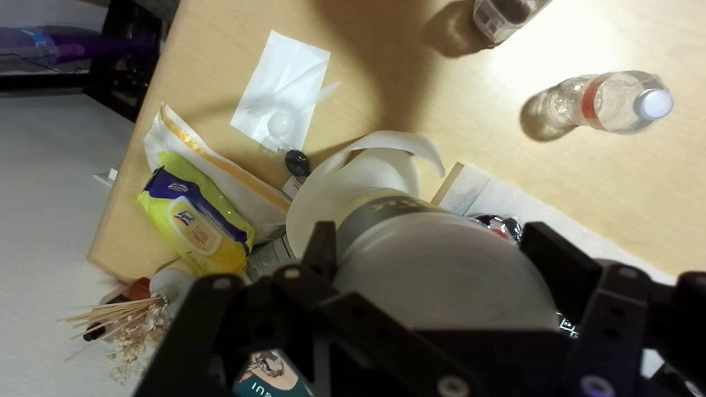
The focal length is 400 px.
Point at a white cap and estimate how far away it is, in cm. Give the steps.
Pixel: (655, 101)
Edge pixels: (654, 89), (654, 119)
Apparent span = 119 - 89 = 30 px
Real span ≈ 2.9 cm
Depth = focal length * real span / apparent span = 400 * 2.9 / 30 = 38.7 cm
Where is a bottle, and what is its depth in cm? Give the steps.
Pixel: (616, 101)
Edge pixels: (607, 73), (612, 132)
Apparent span = sqrt((612 - 607)^2 + (132 - 73)^2) = 59 px
Real span ≈ 6.4 cm
Depth = focal length * real span / apparent span = 400 * 6.4 / 59 = 43.4 cm
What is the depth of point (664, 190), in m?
0.58
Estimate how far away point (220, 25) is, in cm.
62.5
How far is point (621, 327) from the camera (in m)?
0.09
